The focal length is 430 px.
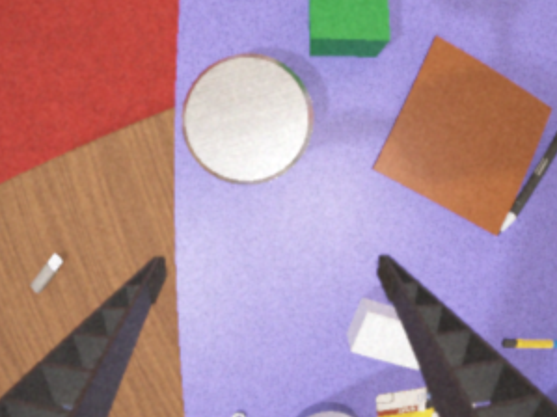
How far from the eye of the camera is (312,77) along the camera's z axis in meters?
0.290

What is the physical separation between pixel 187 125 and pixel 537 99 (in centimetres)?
25.5

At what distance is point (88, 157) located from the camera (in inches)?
12.07

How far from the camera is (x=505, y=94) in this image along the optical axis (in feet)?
0.910

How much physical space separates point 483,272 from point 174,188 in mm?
241

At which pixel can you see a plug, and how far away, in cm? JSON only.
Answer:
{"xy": [47, 272], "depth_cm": 30.9}

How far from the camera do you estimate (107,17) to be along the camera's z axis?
3.368 ft

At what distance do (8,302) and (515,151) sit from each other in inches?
17.17

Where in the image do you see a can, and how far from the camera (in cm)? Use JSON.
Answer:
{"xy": [246, 120], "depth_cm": 26.2}

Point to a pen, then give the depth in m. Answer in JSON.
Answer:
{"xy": [537, 174], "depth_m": 0.282}

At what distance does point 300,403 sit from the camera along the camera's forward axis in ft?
1.055

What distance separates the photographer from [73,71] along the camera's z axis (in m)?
1.049

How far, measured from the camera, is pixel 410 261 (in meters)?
0.303

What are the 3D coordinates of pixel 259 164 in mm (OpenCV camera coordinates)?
(-12, -27, 265)

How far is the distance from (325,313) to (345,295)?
0.068 feet

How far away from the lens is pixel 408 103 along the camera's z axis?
0.282 meters

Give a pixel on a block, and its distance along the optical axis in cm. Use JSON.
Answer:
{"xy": [379, 334], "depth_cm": 27.8}

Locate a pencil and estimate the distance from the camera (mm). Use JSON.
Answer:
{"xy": [550, 343], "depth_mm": 299}

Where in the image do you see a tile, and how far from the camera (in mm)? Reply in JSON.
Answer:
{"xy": [464, 136], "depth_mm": 283}

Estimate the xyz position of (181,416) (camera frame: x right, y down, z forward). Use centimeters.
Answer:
(-8.1, 17.7, 33.0)
